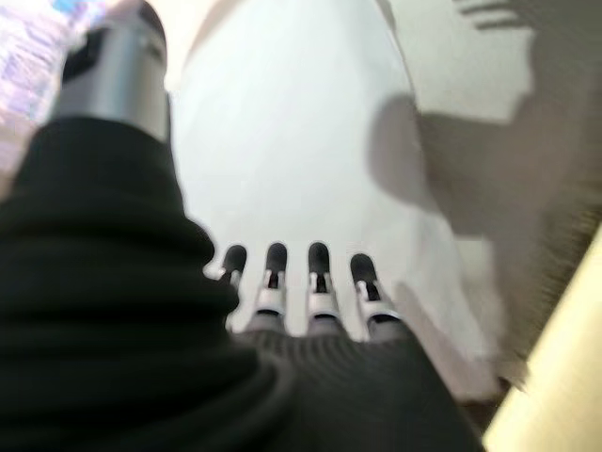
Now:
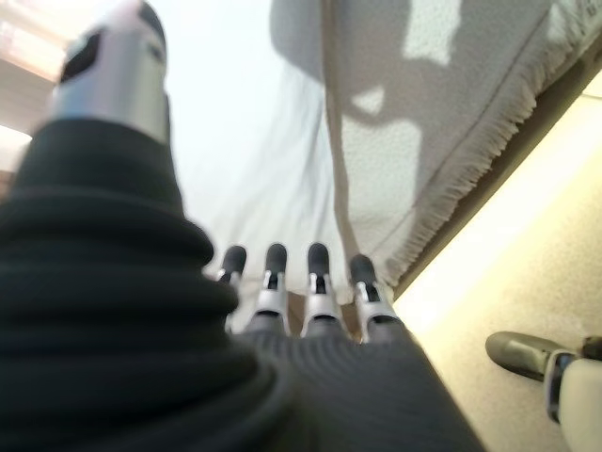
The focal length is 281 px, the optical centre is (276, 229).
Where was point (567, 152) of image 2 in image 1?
out of view
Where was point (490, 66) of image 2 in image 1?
[565, 117]
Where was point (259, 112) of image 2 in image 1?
[345, 196]
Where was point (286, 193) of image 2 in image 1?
[395, 272]
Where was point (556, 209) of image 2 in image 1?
out of view
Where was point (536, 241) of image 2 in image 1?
out of view
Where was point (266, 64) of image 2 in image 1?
[344, 152]
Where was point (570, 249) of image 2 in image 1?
out of view
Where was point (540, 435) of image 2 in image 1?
out of view
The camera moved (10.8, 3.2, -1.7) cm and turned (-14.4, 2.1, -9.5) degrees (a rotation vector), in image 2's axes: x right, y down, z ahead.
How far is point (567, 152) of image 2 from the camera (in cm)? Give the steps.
Match in image 1: out of view, so can't triangulate
Depth ~ 45.7 cm
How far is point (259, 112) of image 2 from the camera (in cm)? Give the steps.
Match in image 1: (345, 196)
Lens distortion: small
With the camera's turn undone = (345, 196) rotated by (14.4, -2.1, 9.5) degrees = (349, 134)
Parallax in x = 349 - 259 = 90 px
Pixels from centre = 349 - 276 = 73 px
Depth = (focal length * move right - pixels from centre * move ahead) / parallax = (281 * 10.8 - 73 * (-1.7)) / 90 = (3034.8 - (-124.1)) / 90 = 3158.9 / 90 = 35.1 cm
